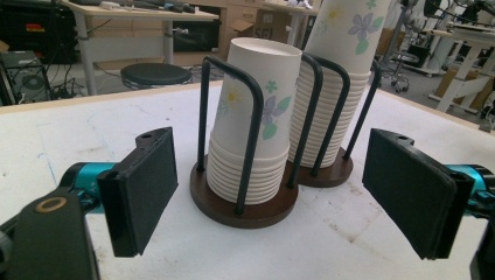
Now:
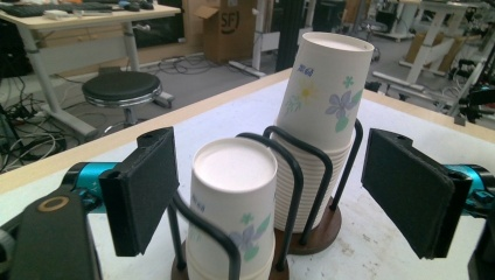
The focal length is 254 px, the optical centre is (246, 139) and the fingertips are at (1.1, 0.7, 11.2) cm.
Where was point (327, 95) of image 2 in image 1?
[351, 14]
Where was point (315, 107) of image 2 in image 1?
[340, 28]
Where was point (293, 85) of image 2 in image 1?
[322, 11]
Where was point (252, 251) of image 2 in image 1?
[271, 129]
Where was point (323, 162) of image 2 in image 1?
[342, 77]
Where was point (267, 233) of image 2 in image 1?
[286, 116]
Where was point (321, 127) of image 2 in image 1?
[343, 48]
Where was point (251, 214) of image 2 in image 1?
[275, 83]
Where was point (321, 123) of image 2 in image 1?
[344, 43]
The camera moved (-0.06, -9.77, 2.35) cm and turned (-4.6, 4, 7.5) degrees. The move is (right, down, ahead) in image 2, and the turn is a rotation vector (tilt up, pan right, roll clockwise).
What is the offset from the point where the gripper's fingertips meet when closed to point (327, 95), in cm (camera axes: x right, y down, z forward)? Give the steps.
Match in image 1: (351, 14)
Lens distortion: small
Corrected for the turn = (351, 14) rotated by (4.6, -4, -7.5) degrees = (316, -21)
Shift in y = -21 − 95 = -116 px
Pixels from centre = -21 − 139 = -160 px
Depth = (focal length × move down − pixels from centre × move ahead) ÷ shift = (254 × (-9.77) − (-160) × 2.35) ÷ (-116) = (-2481.58 − (-376)) ÷ (-116) = -2105.58 ÷ (-116) = 18.2 cm
Right of the camera = (x − centre x) × depth ÷ focal length = (327 − 246) × 18.2 ÷ 254 = 5.8 cm
Down from the camera = (y − centre y) × depth ÷ focal length = (95 − 139) × 18.2 ÷ 254 = -3.2 cm
From the fingertips = (right, down, depth) − fingertips = (5.8, -3.2, 18.2) − (1.1, 0.7, 11.2) = (4.7, -3.9, 7.0) cm
If I closed now, would that point be between the fingertips? no
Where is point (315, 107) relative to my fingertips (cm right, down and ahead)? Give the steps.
Match in image 1: (340, 28)
Lens distortion: small
Corrected for the turn = (340, 28) rotated by (4.6, -4, -7.5) degrees = (307, -5)
Shift in y = -5 − 107 = -112 px
Pixels from centre = -5 − 139 = -144 px
Depth = (focal length × move down − pixels from centre × move ahead) ÷ shift = (254 × (-9.77) − (-144) × 2.35) ÷ (-112) = (-2481.58 − (-338.4)) ÷ (-112) = -2143.18 ÷ (-112) = 19.1 cm
Right of the camera = (x − centre x) × depth ÷ focal length = (315 − 246) × 19.1 ÷ 254 = 5.2 cm
Down from the camera = (y − centre y) × depth ÷ focal length = (107 − 139) × 19.1 ÷ 254 = -2.4 cm
From the fingertips = (right, down, depth) − fingertips = (5.2, -2.4, 19.1) − (1.1, 0.7, 11.2) = (4.1, -3.1, 7.9) cm
If I closed now, would that point be between the fingertips? no
